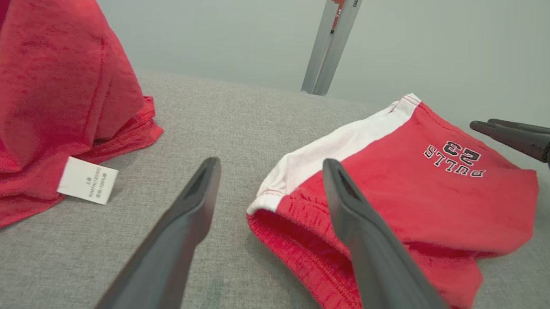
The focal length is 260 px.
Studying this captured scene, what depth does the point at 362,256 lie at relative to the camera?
0.239ft

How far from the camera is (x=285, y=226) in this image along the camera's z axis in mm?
160

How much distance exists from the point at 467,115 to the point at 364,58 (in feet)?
1.338

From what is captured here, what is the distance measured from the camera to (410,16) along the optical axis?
0.608 metres

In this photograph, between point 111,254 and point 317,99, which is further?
point 317,99

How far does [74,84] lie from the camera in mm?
143

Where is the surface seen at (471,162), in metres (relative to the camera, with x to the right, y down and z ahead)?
(0.207, 0.008, 0.275)

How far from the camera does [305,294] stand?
0.158 m

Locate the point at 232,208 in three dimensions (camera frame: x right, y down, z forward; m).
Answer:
(-0.032, 0.041, 0.192)

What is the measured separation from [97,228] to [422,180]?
10.89 inches

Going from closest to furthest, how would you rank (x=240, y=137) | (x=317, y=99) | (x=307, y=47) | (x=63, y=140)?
(x=63, y=140) < (x=240, y=137) < (x=317, y=99) < (x=307, y=47)

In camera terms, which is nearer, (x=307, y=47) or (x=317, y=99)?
(x=317, y=99)

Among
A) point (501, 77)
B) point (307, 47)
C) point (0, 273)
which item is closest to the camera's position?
point (0, 273)

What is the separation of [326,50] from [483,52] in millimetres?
420

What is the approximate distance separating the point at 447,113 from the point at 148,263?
933 millimetres

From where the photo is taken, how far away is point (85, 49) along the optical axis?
0.456ft

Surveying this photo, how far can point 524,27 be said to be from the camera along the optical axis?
64.3cm

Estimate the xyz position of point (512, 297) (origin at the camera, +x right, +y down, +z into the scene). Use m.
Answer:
(0.173, 0.105, 0.186)

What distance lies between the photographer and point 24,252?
138mm

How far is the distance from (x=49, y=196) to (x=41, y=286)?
0.189 ft

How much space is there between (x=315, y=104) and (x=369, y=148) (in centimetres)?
12.3

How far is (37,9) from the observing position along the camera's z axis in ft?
0.385

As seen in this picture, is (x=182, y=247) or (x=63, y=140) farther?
(x=63, y=140)
